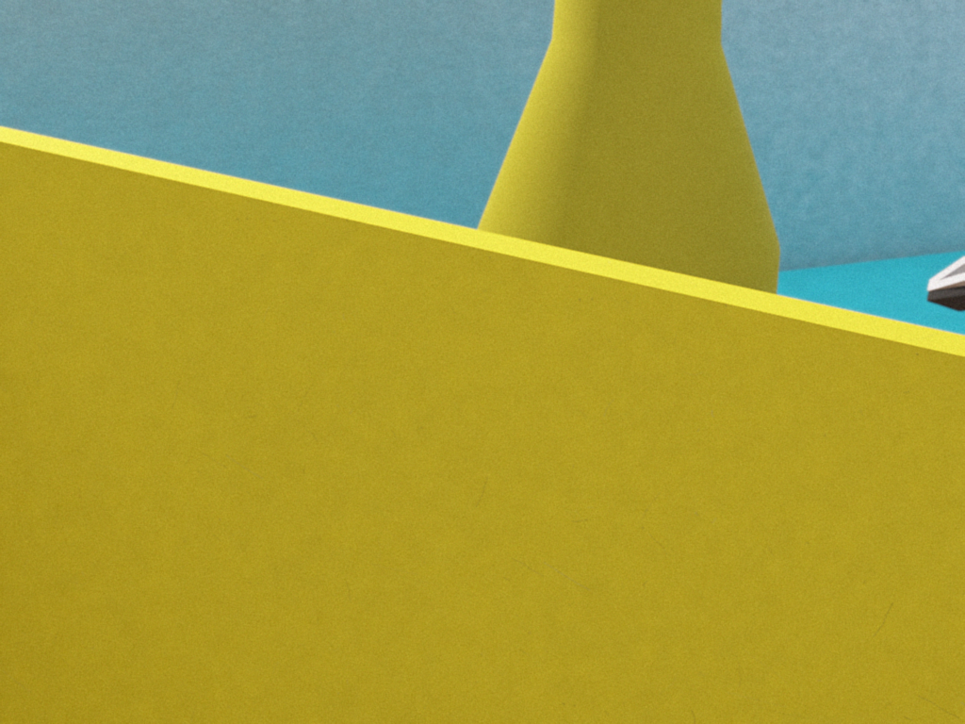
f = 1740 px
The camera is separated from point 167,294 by 26.0 cm.
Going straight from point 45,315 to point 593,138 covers 10.3 cm.
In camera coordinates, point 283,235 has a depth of 24.3 cm.
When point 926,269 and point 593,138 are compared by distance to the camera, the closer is point 593,138.
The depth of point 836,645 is 20.7 cm.
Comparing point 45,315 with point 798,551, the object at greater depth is point 45,315.
